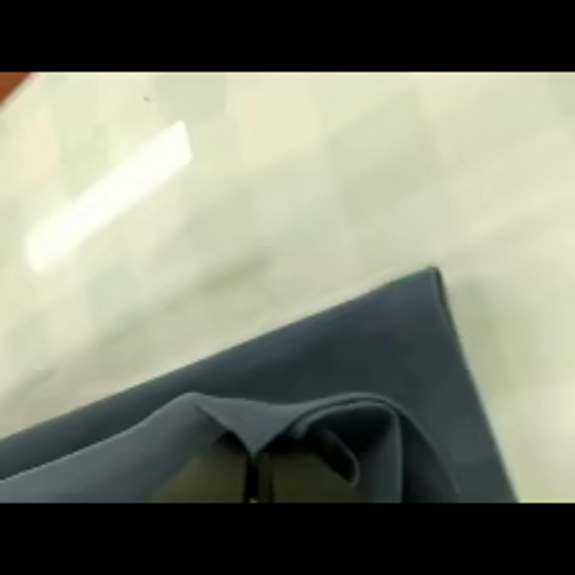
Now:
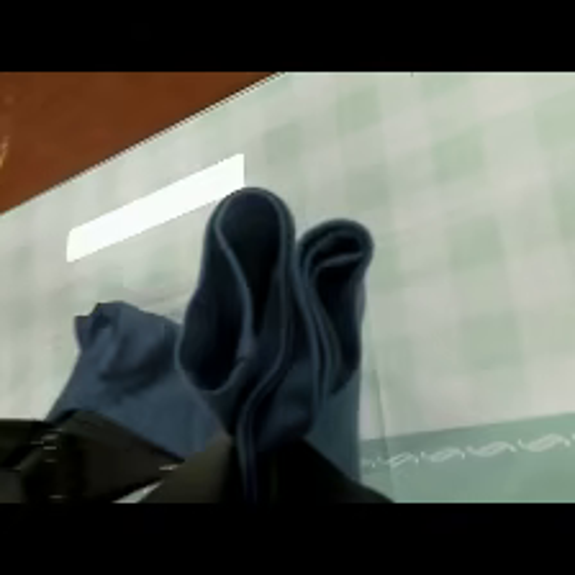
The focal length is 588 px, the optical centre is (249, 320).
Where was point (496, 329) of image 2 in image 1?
out of view
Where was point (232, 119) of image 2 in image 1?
out of view
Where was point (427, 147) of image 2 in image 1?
[176, 253]
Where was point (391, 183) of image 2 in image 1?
[140, 317]
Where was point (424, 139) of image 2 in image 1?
[171, 239]
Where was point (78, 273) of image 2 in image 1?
out of view
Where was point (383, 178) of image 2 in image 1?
[129, 308]
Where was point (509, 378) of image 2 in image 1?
out of view
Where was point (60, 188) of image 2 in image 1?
out of view
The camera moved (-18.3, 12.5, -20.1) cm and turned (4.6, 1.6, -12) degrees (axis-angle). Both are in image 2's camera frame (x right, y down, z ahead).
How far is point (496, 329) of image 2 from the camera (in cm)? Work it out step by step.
In image 1: out of view, so can't triangulate
Depth ≈ 42.5 cm
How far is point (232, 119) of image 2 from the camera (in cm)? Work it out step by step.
In image 1: out of view, so can't triangulate
Depth ≈ 61.1 cm
